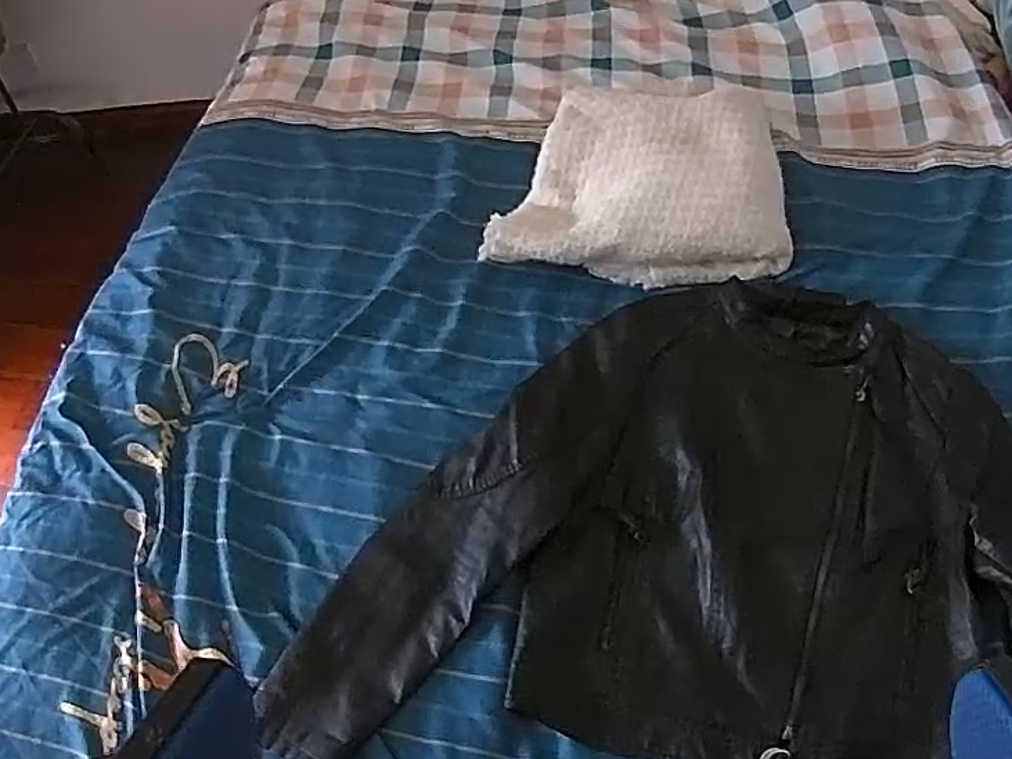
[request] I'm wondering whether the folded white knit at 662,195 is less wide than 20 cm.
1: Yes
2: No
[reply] 2
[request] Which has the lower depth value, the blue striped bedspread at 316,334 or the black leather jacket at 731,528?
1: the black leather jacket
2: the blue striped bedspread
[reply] 1
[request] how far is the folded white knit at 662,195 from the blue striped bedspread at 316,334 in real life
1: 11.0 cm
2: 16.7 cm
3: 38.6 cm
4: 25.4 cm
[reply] 3
